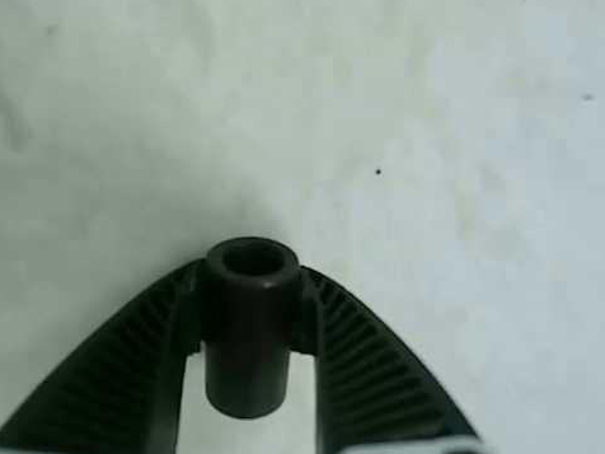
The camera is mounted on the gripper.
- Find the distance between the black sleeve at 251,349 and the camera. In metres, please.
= 0.115
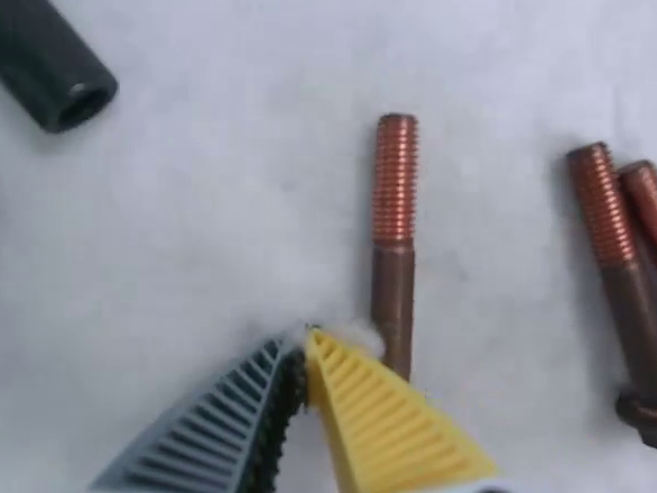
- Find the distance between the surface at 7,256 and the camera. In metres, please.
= 0.119
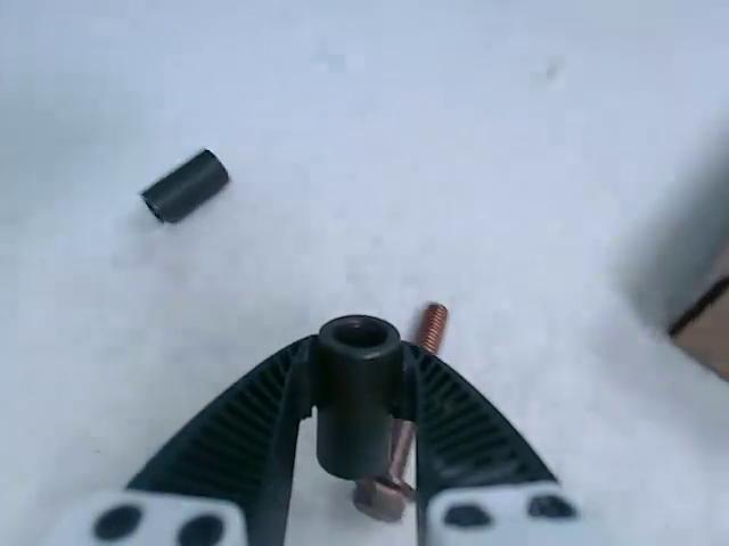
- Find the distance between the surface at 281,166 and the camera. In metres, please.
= 0.229
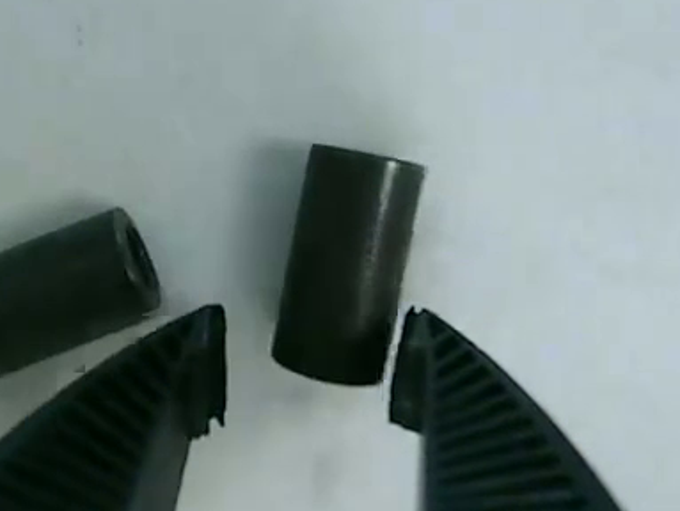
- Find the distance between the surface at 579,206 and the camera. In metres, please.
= 0.154
